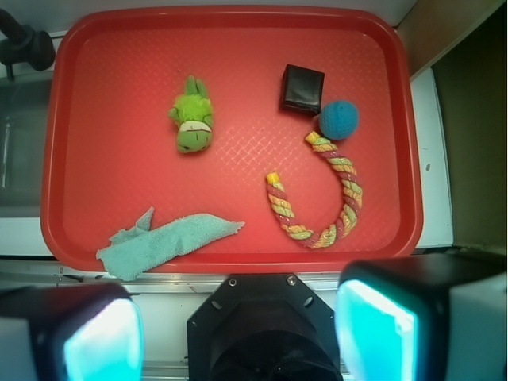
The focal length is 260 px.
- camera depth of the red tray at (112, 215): 0.28 m
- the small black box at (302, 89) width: 0.04 m
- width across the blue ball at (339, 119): 0.04 m
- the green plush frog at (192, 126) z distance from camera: 0.27 m
